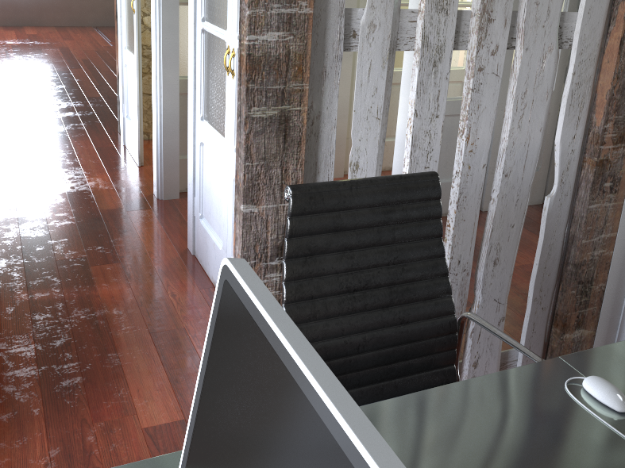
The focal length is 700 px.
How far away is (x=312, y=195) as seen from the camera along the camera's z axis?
1644 mm

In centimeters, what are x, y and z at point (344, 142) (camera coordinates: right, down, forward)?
(21, -62, 472)

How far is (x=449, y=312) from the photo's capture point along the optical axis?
1855 millimetres

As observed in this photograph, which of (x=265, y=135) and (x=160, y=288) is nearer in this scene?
(x=265, y=135)

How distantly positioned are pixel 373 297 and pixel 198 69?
181cm

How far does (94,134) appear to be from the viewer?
5.41 meters

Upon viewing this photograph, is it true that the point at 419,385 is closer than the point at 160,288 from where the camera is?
Yes

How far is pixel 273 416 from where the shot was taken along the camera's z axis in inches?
27.3

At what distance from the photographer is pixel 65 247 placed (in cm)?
359

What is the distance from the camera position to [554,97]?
168 inches

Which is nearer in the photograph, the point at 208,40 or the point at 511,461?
the point at 511,461

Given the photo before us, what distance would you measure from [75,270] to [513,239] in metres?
2.04

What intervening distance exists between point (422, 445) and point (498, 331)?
1.85 feet

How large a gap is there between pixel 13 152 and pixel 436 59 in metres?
3.78

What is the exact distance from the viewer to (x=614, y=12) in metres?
2.24

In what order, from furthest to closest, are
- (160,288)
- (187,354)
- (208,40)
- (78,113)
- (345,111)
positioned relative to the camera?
(78,113) → (345,111) → (160,288) → (208,40) → (187,354)

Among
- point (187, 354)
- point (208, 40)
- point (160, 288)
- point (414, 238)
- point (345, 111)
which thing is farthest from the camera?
point (345, 111)

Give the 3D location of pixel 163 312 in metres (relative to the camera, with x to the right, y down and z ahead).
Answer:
(-0.64, 0.34, 3.07)

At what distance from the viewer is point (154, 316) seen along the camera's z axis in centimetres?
303

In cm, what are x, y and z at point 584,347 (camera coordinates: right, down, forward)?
(106, 44, 277)

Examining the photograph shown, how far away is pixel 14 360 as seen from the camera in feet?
8.85

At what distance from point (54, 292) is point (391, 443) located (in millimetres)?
2285

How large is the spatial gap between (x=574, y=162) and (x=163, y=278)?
1914 mm
